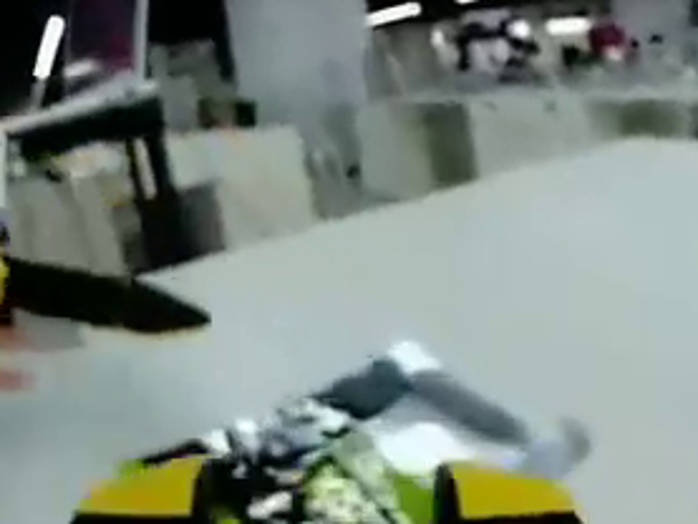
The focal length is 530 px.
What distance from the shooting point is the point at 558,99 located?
2493mm

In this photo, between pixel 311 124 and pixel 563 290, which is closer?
pixel 563 290

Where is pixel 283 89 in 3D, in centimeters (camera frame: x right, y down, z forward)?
(-51.8, -137.4, 409.0)

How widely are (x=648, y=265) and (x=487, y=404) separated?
0.709ft

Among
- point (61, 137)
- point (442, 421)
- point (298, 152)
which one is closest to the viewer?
point (442, 421)

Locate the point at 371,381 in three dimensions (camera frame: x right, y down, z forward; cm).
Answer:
(1.2, 6.1, 26.8)

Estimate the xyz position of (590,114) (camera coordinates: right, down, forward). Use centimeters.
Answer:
(121.2, -71.9, 240.4)

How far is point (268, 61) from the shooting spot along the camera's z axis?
4097mm

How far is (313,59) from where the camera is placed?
4088 mm

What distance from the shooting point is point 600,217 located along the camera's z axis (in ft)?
1.595

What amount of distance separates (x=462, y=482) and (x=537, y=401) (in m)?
0.151

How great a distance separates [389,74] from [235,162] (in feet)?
8.446

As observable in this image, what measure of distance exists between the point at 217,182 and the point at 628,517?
6.380 feet

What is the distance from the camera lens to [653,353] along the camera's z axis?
251mm

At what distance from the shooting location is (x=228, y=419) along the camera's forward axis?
0.255 metres

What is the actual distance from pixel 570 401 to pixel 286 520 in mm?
138

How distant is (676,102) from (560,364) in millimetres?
2535

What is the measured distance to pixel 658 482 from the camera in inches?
6.55

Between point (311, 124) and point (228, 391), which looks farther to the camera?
point (311, 124)

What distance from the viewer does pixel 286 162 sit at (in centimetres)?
206.4

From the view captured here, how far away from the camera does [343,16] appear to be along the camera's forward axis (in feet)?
13.333

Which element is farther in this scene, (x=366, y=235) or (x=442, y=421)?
(x=366, y=235)

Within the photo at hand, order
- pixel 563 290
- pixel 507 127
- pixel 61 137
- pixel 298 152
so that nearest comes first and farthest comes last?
pixel 563 290
pixel 61 137
pixel 298 152
pixel 507 127
